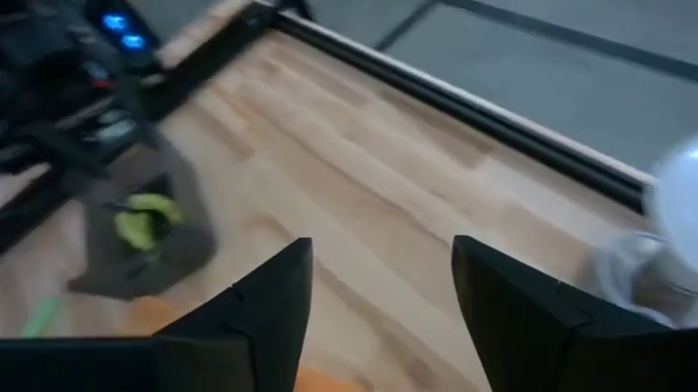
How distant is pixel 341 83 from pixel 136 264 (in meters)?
0.34

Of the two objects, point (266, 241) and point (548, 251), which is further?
point (266, 241)

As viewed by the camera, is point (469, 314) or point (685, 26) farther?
point (685, 26)

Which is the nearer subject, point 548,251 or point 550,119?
point 548,251

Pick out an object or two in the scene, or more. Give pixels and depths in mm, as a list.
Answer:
- white round-headed lamp (693,207): 182 mm

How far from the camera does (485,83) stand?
1548 millimetres

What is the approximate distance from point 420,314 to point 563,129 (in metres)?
1.27

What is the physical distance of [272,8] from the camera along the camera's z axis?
634mm

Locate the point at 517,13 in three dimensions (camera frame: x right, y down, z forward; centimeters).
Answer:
(76.2, -82.8, 169.5)

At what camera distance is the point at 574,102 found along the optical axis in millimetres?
1389

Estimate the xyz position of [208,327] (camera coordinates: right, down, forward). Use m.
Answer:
(-0.023, 0.021, 0.062)

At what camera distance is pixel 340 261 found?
0.40 m

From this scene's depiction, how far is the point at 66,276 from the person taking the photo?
0.50 m

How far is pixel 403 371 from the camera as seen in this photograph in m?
0.33

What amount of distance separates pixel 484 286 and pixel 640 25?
1924 mm

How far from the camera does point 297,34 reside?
61.6 centimetres

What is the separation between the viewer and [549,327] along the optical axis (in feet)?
0.21

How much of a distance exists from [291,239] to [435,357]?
19.7 cm
